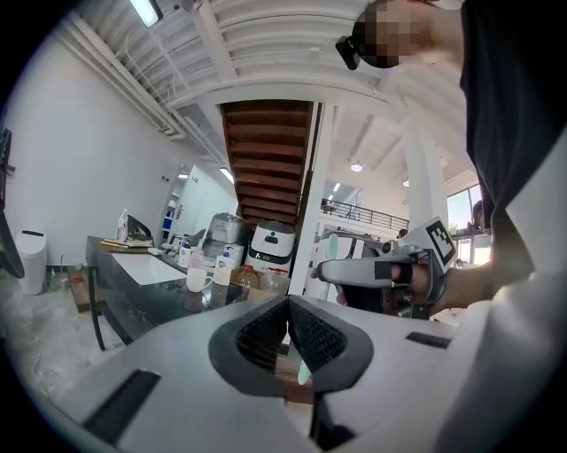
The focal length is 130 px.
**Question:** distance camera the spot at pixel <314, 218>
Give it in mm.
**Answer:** 915 mm.

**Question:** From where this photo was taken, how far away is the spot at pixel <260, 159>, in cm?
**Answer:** 201 cm.

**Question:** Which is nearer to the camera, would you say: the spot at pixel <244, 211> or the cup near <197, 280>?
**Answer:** The cup near <197, 280>.

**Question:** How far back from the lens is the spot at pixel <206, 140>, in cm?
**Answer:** 203 cm.

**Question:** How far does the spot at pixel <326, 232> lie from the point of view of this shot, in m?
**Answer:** 1.29 m.

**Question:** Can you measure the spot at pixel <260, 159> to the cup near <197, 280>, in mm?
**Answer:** 2038 mm.

